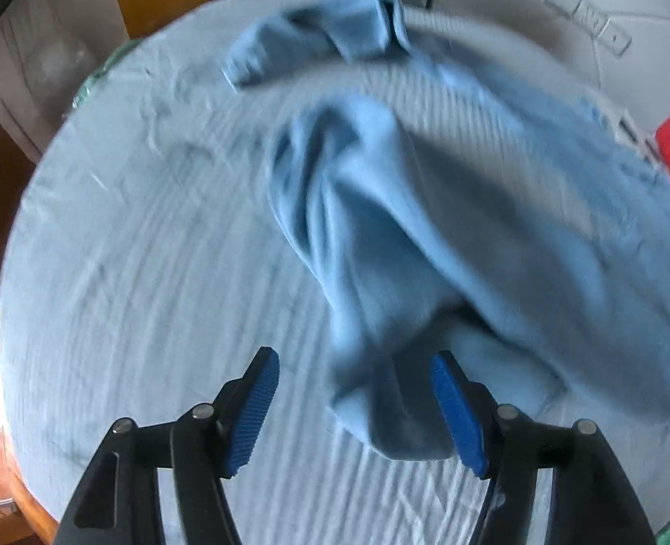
[INFO] straight-line distance the pale striped cloth at (138,289) to pixel (274,251) (meters): 0.095
[INFO] line length pixel (411,522) to pixel (502,63) (meters): 0.505
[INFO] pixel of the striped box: No striped box in view
